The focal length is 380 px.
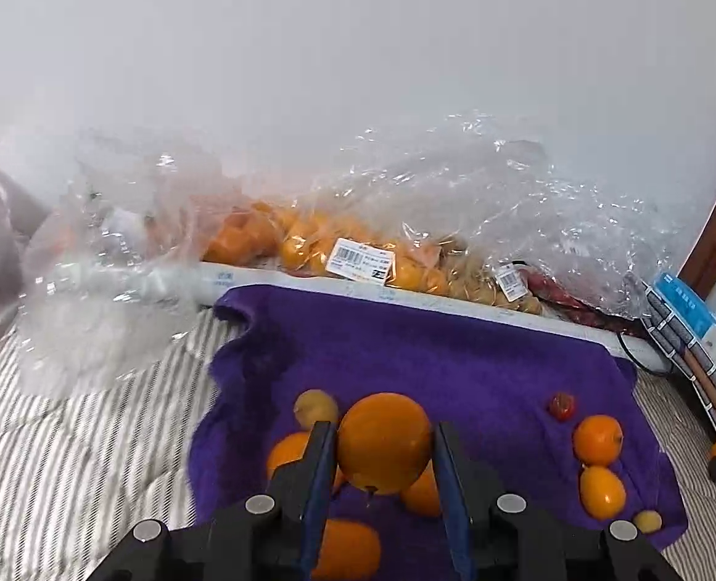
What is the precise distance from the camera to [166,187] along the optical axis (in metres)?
0.222

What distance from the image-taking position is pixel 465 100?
0.374 meters

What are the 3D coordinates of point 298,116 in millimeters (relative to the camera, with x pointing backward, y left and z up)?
(-371, 64, 186)

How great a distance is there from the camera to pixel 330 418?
0.214 m

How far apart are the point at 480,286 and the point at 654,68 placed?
42.0 cm

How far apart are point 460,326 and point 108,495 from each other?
0.285 m

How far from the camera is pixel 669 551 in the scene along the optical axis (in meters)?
0.173

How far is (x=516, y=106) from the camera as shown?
14.94 inches

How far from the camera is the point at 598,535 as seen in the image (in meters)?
0.057

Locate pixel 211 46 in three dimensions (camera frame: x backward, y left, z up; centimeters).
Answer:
(-31.4, 15.4, 25.7)

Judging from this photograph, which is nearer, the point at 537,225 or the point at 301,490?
the point at 301,490

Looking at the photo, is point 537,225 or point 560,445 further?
point 537,225

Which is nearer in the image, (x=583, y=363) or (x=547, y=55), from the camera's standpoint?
(x=583, y=363)

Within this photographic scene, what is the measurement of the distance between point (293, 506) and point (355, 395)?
0.185 m

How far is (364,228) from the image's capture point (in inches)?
15.04

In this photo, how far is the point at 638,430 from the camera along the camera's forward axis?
24.2 cm

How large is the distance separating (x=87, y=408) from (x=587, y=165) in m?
0.590

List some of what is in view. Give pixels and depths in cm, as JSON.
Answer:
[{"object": "purple towel", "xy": [451, 357], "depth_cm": 30.2}, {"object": "tangerine", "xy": [598, 437], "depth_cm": 22.1}, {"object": "oval orange fruit", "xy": [603, 491], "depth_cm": 18.9}, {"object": "small red fruit", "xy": [563, 406], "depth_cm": 26.2}]
